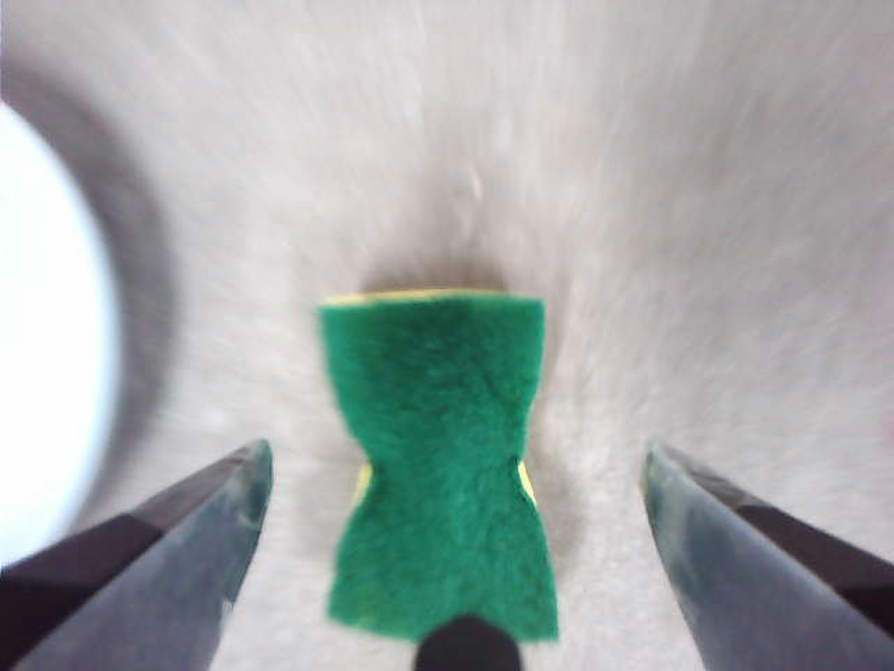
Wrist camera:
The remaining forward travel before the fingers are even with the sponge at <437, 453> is 38 mm.
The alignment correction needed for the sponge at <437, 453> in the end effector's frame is 5 mm to the left and 23 mm down.
